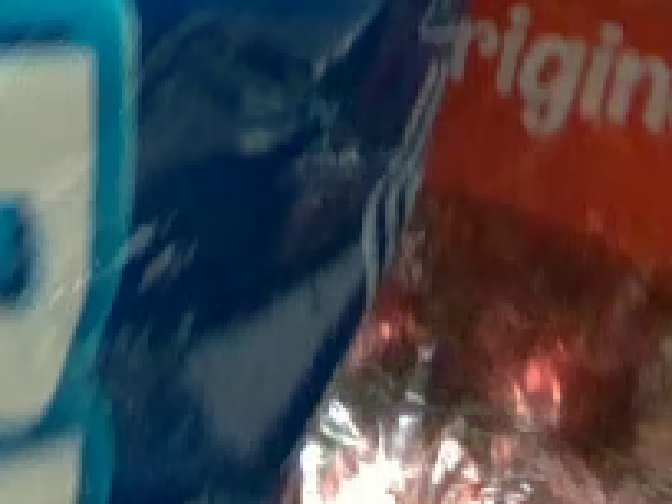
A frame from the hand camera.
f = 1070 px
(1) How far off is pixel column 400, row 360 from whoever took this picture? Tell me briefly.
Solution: 99 millimeters, roughly.
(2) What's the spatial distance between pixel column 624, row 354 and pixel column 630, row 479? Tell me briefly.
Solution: My estimate is 12 millimeters.
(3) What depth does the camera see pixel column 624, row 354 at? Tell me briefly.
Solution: Close to 95 millimeters.
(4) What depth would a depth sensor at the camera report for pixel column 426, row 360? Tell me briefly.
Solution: Around 99 millimeters.
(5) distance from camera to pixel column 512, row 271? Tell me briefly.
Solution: The depth is 95 millimeters.
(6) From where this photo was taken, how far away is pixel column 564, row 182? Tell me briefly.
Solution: The depth is 91 millimeters.
